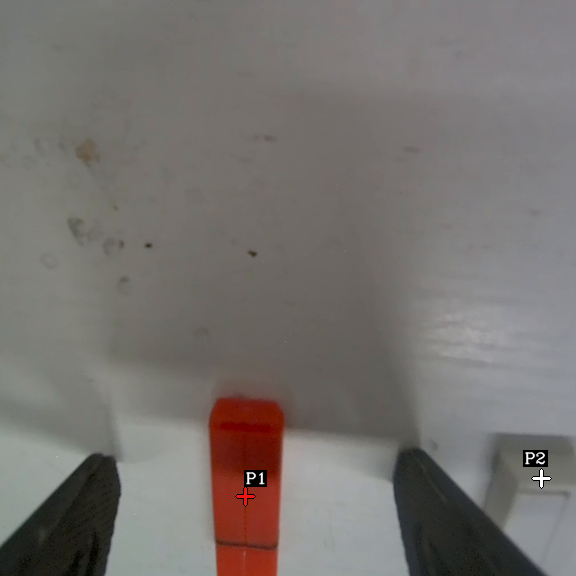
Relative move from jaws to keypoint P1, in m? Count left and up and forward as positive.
(0.004, -0.002, -0.005)
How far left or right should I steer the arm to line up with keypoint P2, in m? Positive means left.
-0.062
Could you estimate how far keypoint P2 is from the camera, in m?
0.084
